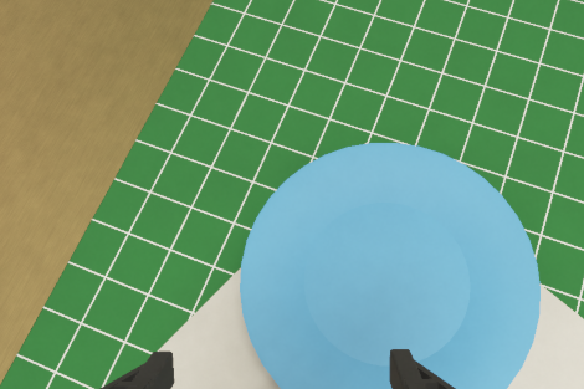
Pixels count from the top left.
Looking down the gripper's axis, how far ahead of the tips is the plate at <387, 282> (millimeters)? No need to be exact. 228
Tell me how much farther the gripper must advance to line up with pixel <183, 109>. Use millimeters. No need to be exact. 314
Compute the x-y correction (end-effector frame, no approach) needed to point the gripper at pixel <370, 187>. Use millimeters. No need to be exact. right: 56, up: 25
